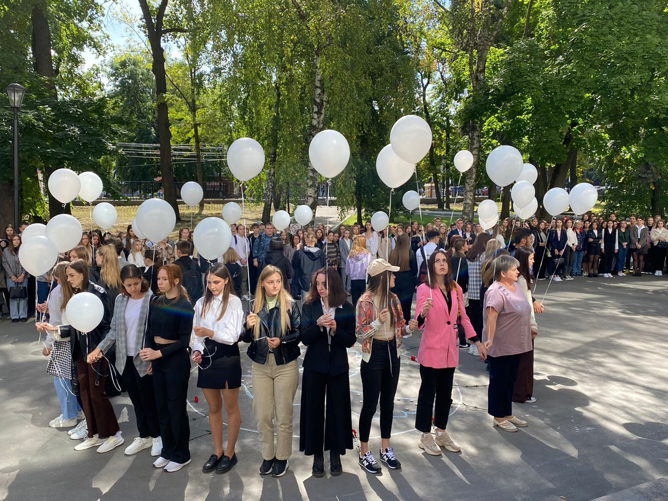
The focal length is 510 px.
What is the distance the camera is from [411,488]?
447cm

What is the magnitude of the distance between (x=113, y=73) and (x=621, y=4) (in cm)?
4190

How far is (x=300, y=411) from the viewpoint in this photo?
4847 millimetres

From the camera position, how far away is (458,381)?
23.3 ft

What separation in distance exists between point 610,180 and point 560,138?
12523mm

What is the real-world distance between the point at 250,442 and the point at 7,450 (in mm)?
2515

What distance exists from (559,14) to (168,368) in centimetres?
1798

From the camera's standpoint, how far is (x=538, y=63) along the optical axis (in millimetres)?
17873

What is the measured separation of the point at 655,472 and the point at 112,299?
5970mm

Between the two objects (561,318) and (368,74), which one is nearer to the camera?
(561,318)

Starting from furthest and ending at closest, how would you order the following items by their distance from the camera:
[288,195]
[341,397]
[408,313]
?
[288,195], [408,313], [341,397]

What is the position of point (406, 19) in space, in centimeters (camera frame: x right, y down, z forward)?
(234, -751, 1658)

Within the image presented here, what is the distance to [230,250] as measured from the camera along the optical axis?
8.79 metres

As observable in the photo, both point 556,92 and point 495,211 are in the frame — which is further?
point 556,92

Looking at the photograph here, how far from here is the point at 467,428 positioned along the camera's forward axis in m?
5.65

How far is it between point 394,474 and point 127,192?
48.4 meters

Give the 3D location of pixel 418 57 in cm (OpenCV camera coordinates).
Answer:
(296, -679, 1790)

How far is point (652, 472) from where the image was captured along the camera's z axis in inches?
184

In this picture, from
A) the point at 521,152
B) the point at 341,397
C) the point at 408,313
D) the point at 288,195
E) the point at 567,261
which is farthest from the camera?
the point at 288,195

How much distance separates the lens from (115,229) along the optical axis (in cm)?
2712

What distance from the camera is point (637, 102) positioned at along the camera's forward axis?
634 inches

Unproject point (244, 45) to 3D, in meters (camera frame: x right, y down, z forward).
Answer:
(-2.55, -5.84, 14.52)

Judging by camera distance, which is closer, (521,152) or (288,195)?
(521,152)
